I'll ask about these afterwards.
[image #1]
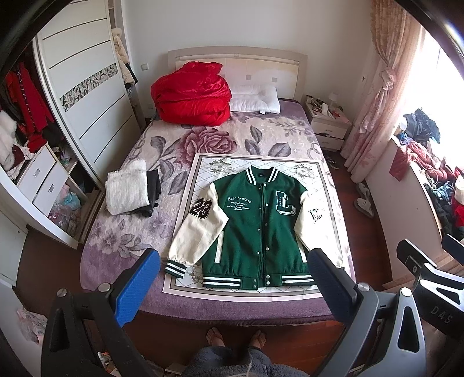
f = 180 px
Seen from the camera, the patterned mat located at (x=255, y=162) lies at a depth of 44.2 in.
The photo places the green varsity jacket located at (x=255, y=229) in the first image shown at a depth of 33.4 in.
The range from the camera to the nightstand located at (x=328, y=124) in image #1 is 63.4 in.
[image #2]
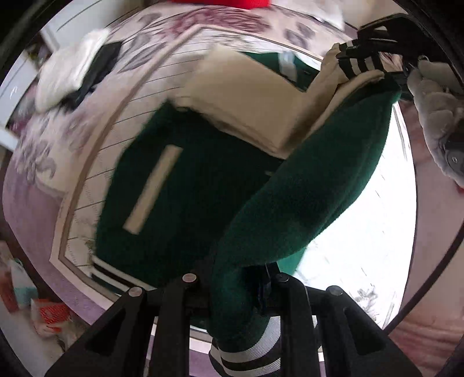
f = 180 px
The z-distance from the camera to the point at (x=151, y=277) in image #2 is 9.7 in.
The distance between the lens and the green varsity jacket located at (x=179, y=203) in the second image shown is 10.7 in.
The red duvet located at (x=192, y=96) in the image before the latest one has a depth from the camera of 46.8 in.
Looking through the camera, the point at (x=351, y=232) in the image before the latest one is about 50.0 in away.
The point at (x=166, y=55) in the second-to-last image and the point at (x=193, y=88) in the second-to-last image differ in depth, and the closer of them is the point at (x=193, y=88) in the second-to-last image.
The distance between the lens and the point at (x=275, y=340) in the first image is 34.4 in.
